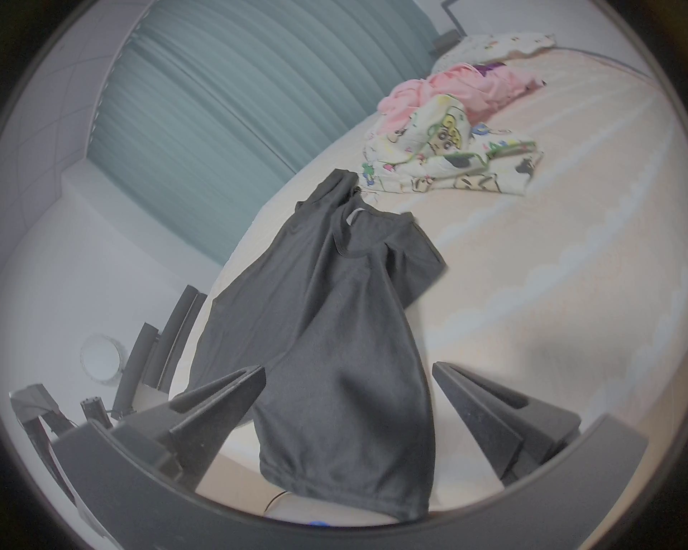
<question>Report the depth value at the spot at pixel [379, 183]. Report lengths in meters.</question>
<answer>0.245 meters.</answer>
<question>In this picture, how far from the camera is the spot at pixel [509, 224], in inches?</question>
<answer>4.3 inches.</answer>
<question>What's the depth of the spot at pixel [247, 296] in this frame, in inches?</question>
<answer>13.9 inches.</answer>
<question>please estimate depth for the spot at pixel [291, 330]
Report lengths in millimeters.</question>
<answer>197 millimeters.</answer>
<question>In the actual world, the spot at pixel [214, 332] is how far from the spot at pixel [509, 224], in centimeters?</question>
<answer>54.2 centimeters.</answer>
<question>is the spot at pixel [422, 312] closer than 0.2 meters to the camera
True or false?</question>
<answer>True.</answer>
